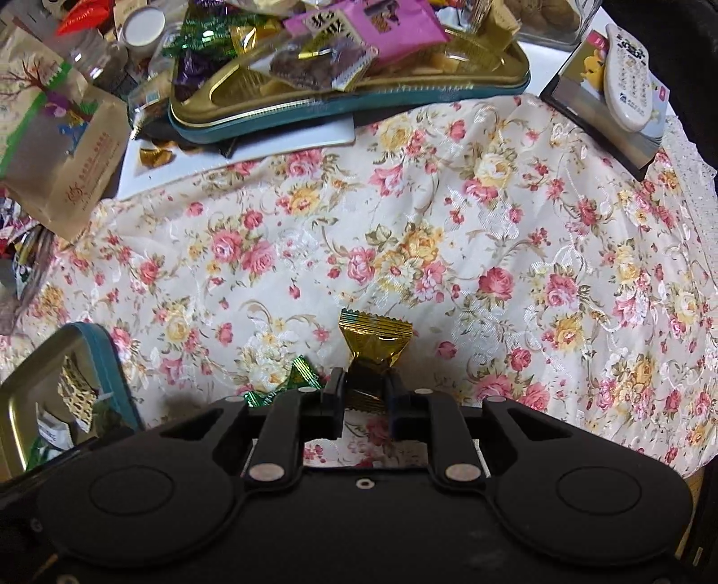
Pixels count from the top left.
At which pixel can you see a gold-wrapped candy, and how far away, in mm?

x=374, y=338, 138 mm

